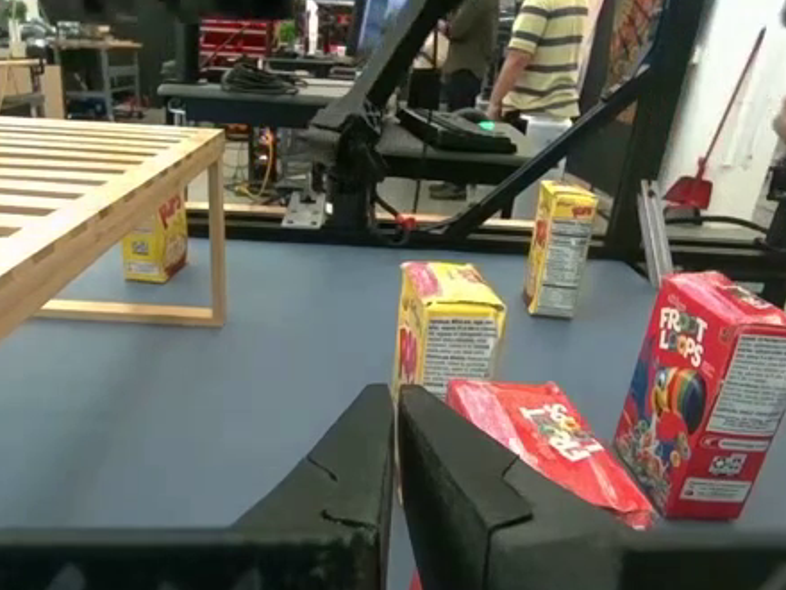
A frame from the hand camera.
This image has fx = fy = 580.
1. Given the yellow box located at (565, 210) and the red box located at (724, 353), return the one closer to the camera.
red box
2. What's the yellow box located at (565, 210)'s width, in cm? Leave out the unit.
5.5
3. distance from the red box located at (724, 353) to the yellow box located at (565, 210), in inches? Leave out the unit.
10.6
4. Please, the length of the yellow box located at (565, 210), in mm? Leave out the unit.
127
